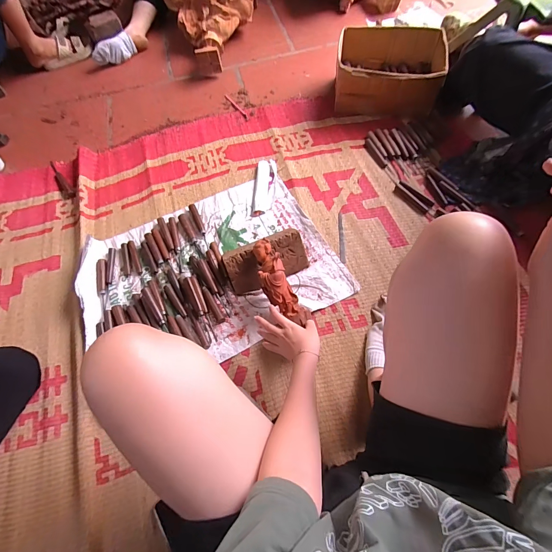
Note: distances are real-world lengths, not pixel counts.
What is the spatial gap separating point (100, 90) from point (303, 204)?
1.014 metres

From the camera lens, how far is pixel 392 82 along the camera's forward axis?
92.6cm

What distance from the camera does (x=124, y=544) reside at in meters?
0.589

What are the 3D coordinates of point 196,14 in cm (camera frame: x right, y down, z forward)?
(-32.4, -106.8, 126.0)

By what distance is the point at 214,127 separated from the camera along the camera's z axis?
1.092 m

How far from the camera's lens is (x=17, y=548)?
0.589 m

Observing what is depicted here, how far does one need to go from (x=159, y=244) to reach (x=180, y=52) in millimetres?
980

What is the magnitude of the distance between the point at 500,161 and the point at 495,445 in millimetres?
797

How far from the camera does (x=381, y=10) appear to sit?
1294 mm

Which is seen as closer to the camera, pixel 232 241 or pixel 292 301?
pixel 292 301

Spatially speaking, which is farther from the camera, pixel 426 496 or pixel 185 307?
pixel 185 307

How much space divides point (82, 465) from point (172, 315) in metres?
0.354

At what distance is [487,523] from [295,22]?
1.792 meters

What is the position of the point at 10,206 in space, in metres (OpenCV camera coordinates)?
(-0.854, -0.223, 0.994)

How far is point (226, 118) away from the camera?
1106 mm

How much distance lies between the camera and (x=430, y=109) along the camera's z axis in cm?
98.0

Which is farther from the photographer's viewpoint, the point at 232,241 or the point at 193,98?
the point at 193,98

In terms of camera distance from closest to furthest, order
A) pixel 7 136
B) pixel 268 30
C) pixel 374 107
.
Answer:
pixel 374 107, pixel 7 136, pixel 268 30

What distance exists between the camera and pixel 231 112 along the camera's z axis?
111.7 centimetres

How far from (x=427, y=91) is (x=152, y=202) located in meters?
0.902

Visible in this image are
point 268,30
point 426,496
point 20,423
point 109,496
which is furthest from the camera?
point 268,30

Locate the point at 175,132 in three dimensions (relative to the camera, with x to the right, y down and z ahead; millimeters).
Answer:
(-358, -508, 1096)

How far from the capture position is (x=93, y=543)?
58.7 cm
